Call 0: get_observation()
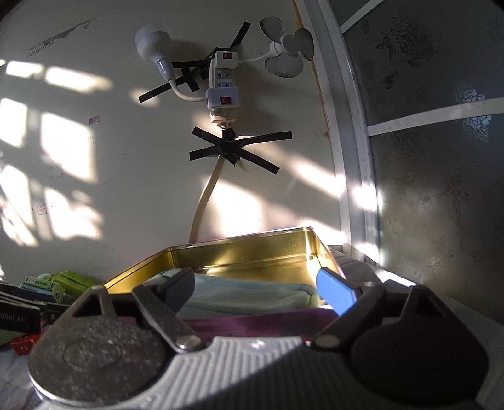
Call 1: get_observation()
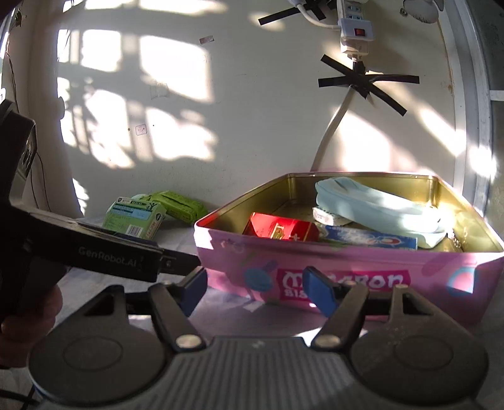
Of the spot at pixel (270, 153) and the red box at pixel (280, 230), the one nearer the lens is the red box at pixel (280, 230).
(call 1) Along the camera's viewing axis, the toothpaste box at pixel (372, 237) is 23.7 cm out.
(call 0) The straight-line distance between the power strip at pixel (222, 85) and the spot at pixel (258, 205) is 27.1 cm.
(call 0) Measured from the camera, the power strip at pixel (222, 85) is 42.8 cm away.
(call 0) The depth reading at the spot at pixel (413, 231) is 39.4 cm.
